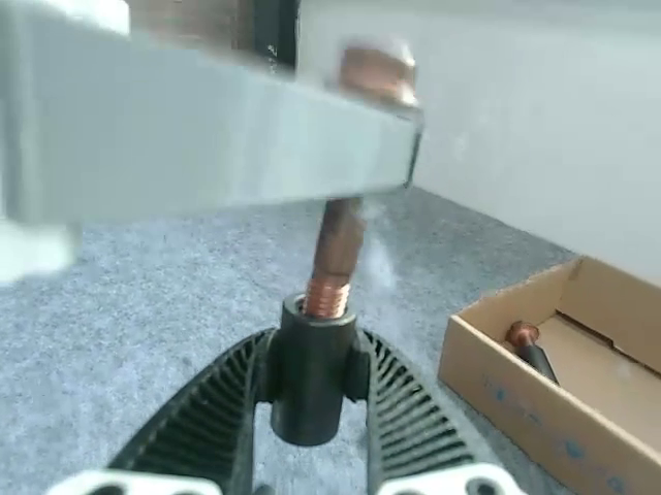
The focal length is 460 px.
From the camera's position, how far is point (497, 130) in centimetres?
51.6

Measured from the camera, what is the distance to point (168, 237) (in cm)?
45.2

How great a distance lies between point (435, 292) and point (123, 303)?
0.819 feet

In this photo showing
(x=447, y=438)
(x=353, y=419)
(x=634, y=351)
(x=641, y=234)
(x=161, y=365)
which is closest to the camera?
(x=447, y=438)

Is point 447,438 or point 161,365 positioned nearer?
point 447,438

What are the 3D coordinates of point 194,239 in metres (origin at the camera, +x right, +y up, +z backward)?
(-0.143, 0.008, -0.451)

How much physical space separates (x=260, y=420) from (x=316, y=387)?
0.588 ft

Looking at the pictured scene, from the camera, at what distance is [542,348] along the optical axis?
0.338 meters

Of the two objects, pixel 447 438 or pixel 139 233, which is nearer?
pixel 447 438

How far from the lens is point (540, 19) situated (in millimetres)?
451

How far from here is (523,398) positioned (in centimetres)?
25.1

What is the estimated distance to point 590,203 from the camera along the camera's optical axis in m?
0.462

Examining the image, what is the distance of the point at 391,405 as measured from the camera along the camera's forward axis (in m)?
0.092

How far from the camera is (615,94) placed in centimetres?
42.1

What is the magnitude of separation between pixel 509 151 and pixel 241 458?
1.628 feet

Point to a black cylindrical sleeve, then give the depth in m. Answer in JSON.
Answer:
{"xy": [311, 365], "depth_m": 0.105}

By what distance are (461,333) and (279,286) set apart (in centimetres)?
16.8

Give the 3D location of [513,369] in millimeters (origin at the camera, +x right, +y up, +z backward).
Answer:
(92, -65, -251)
